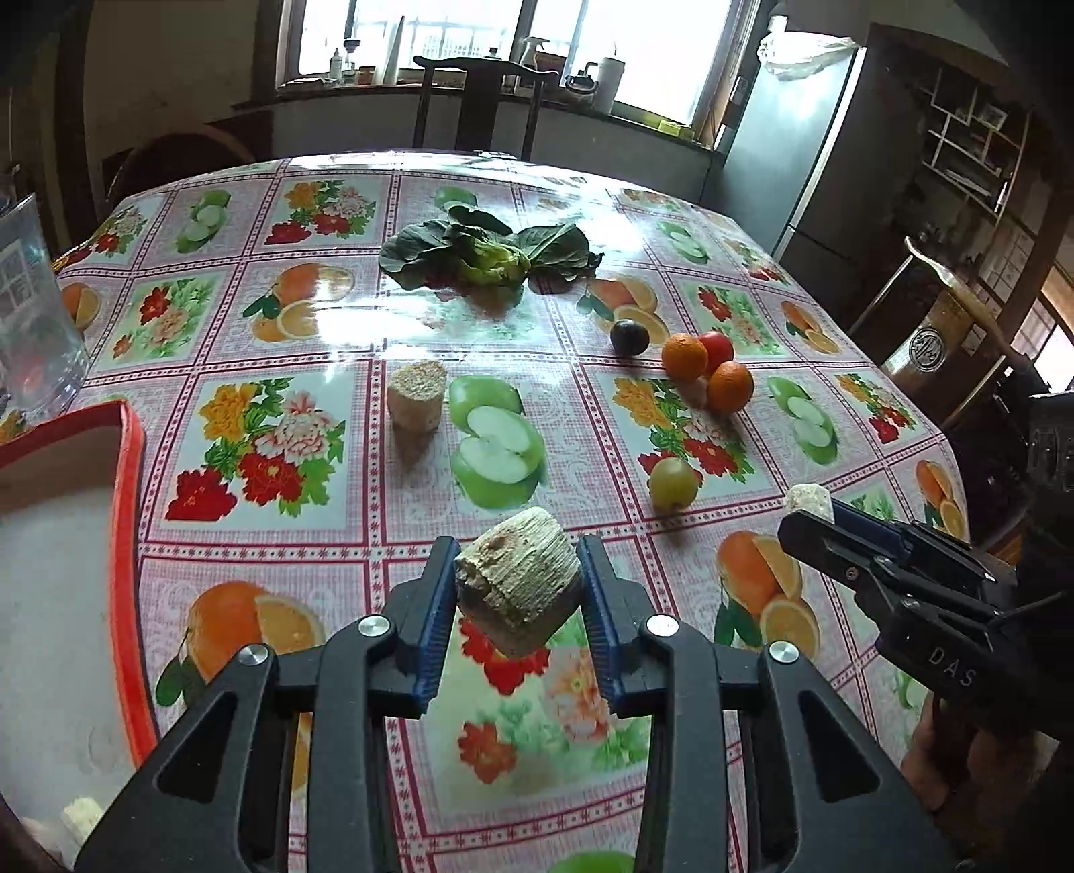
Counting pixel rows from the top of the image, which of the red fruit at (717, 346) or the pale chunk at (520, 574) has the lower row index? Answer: the red fruit
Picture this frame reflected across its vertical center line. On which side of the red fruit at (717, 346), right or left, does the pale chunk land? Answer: right
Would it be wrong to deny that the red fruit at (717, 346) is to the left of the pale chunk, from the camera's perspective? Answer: no
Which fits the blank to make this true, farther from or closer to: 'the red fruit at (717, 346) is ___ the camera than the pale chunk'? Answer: farther from
